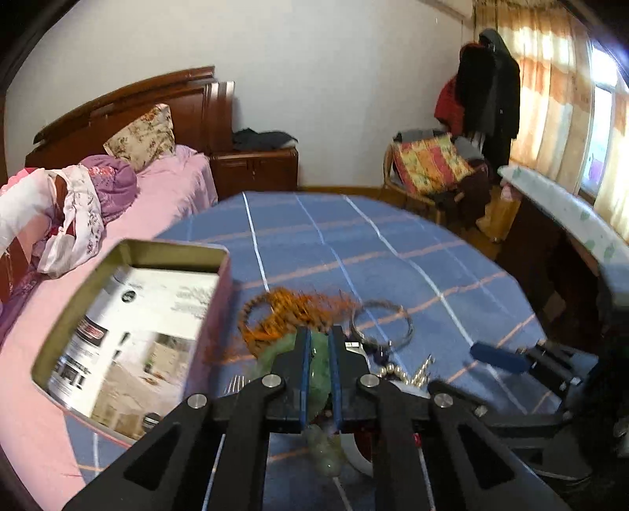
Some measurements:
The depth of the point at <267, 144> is one thousand three hundred forty-nine millimetres.
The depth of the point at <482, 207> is one thousand four millimetres.
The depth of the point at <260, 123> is one thousand four hundred eighty-eight millimetres.
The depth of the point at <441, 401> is sixty-one millimetres.
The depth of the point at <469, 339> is two hundred nineteen millimetres.
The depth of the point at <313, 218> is three hundred seventy-four millimetres.
